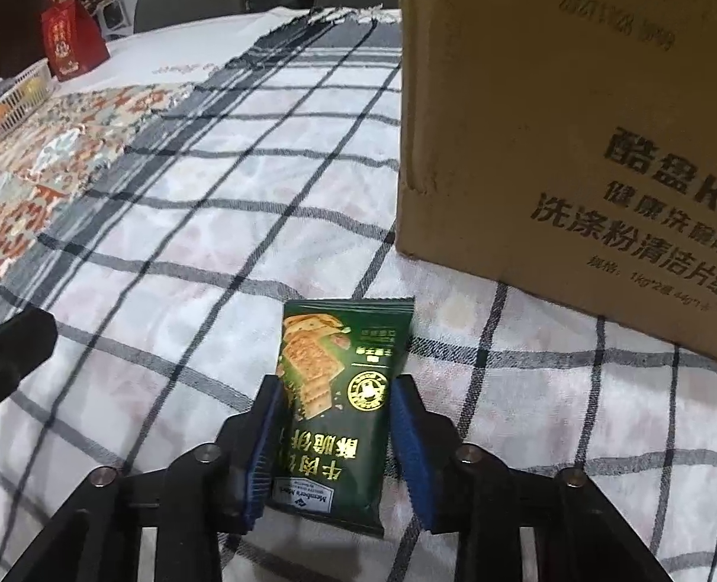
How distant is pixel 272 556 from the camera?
0.106m

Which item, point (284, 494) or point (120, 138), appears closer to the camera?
point (284, 494)

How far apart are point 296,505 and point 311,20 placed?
1.863 ft

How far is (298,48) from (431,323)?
0.369 meters

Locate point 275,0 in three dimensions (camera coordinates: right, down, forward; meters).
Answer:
(-0.348, -1.293, 1.209)

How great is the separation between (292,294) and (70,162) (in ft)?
1.023

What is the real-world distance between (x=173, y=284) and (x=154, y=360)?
0.044 m

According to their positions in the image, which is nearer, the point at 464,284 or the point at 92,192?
the point at 464,284

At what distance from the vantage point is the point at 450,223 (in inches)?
5.56

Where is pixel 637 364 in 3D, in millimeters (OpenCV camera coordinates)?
(136, 36, 137)

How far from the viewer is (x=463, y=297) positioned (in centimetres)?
16.1

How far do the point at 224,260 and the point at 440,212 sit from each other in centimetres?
11.2

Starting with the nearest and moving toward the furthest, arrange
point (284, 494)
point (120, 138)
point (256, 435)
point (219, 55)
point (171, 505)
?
1. point (171, 505)
2. point (256, 435)
3. point (284, 494)
4. point (120, 138)
5. point (219, 55)

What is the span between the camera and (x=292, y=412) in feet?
0.391

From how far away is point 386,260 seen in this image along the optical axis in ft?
0.577

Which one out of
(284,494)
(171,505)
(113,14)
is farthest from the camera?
(113,14)

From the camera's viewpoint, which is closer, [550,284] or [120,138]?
[550,284]

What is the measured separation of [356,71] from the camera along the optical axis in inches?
11.84

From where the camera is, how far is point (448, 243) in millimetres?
152

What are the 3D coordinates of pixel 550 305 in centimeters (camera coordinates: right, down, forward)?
(9.2, 0.7, 15.7)

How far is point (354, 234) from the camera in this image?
0.186 meters

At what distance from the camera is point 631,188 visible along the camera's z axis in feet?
0.299

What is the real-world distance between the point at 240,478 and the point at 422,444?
0.044 m
